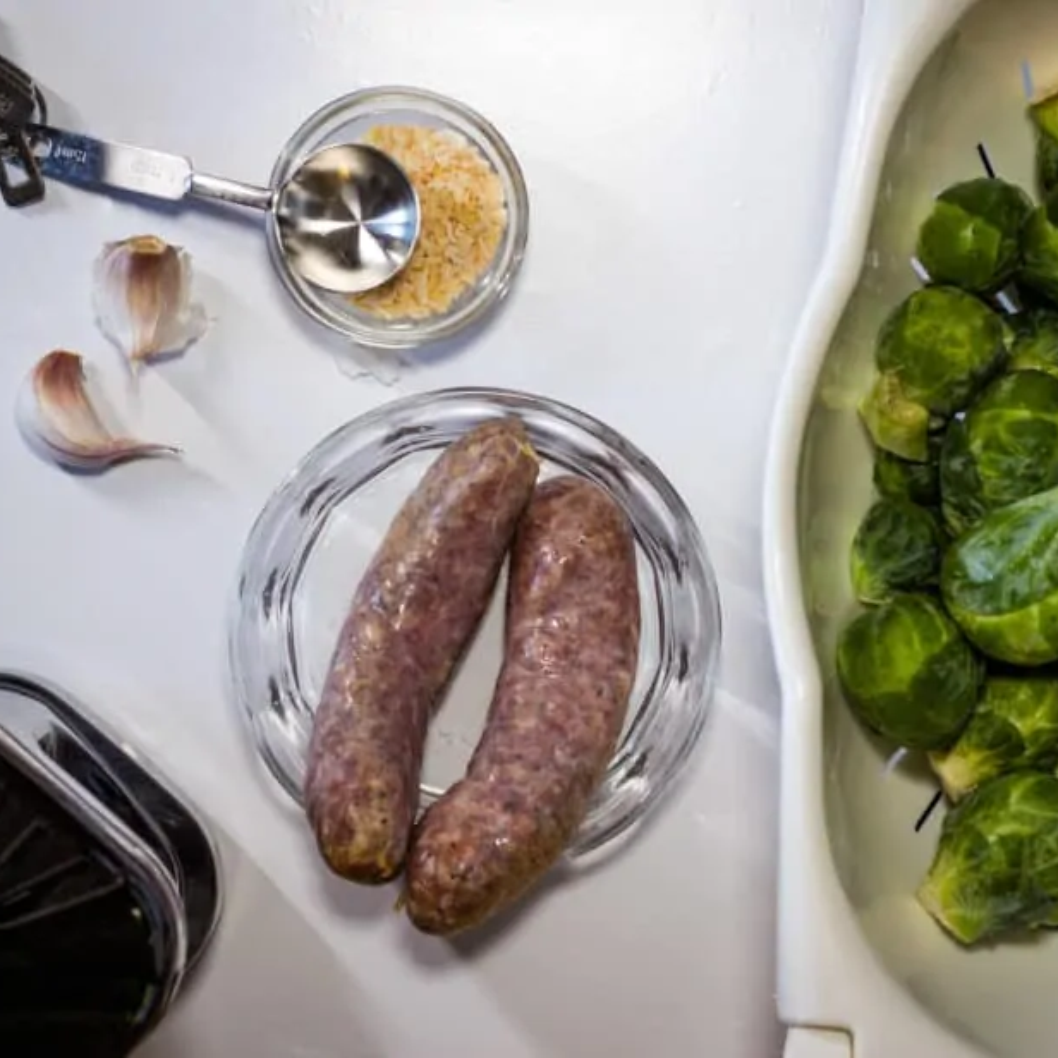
**Question:** Let me check the distance from the raw sausage link @ (411, 648) to the garlic clove @ (72, 419). No need to be exact.
**Answer:** 13 cm.

**Question:** Tell me the distance between the camera and the metal measuring spoon @ (306, 210). No need to be exact.
**Answer:** 71 cm.

**Question:** I want to know how far the raw sausage link @ (411, 648) is from the camera. No need to be exact.
**Answer:** 66 cm.

**Question:** Need depth of the garlic clove @ (72, 419) from the camera. No need to be exact.
**Answer:** 71 cm.

**Question:** I'd like the distance from the camera to the glass bowl @ (354, 526). No need to be exact.
**Answer:** 72 cm.

